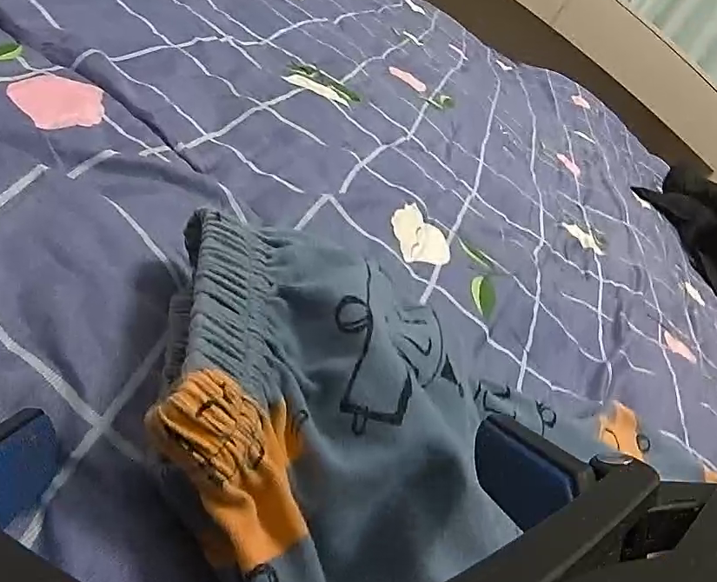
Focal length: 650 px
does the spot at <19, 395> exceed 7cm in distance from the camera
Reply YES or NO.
YES
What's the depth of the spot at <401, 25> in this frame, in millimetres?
849mm
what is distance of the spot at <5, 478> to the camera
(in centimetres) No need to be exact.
11cm
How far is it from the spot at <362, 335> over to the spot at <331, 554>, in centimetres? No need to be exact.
6cm
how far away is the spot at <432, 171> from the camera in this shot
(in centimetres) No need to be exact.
46cm
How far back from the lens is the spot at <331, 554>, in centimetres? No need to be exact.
15cm
